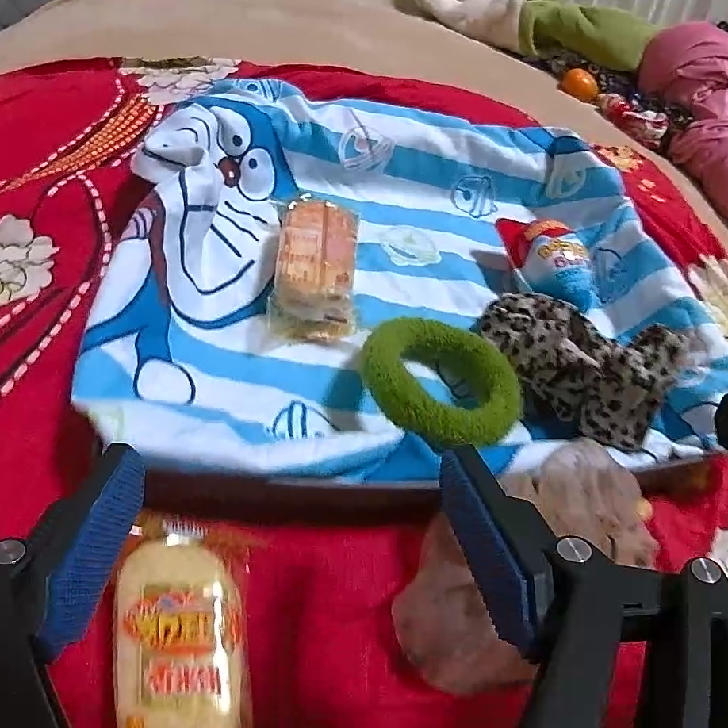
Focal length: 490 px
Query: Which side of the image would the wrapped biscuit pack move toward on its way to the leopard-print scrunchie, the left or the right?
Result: right
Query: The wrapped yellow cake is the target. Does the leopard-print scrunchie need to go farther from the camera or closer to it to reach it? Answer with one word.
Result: closer
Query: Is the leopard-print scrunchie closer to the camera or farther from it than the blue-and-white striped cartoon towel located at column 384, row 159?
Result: closer
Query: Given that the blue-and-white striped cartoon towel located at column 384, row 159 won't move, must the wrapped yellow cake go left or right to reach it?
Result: right
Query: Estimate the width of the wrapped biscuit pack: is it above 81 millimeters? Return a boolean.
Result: false
